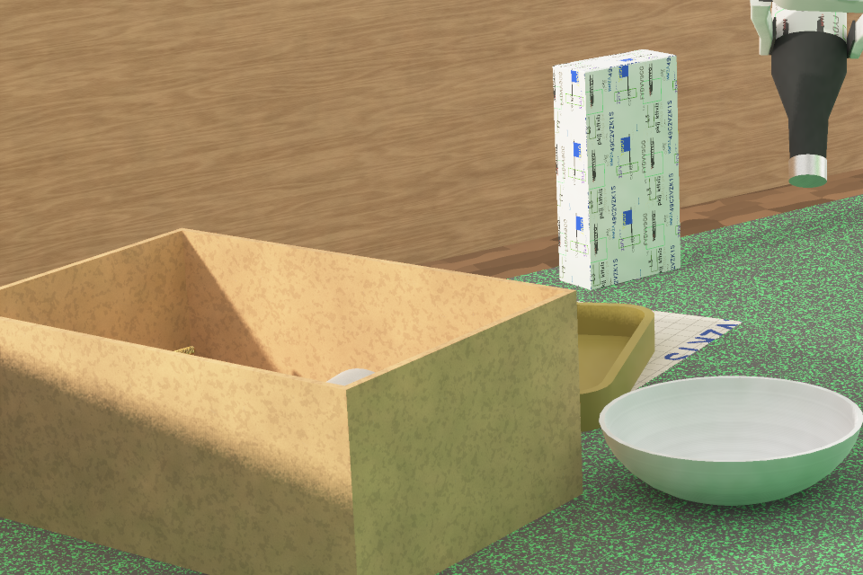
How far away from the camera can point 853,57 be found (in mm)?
1904

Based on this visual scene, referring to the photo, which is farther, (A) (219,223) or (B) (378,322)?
(A) (219,223)

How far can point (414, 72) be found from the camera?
15.787 ft

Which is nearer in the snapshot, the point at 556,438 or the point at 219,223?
the point at 556,438

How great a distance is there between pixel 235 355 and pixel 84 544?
213 mm

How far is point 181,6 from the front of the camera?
4493mm

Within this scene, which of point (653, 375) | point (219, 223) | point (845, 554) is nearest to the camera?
point (845, 554)

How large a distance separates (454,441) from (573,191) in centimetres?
53.1

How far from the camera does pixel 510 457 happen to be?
1.283 metres

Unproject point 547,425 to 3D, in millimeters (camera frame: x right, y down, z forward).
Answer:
(64, 76, 1307)

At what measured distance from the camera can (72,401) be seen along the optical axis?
129.0 cm

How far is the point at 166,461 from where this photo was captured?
4.117ft

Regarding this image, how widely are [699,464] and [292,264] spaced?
300 mm

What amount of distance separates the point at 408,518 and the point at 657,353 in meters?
0.415

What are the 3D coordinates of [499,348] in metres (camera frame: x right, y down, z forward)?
(0.036, 0.032, 1.261)

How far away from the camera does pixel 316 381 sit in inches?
46.35

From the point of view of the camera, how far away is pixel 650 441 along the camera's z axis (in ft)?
4.525
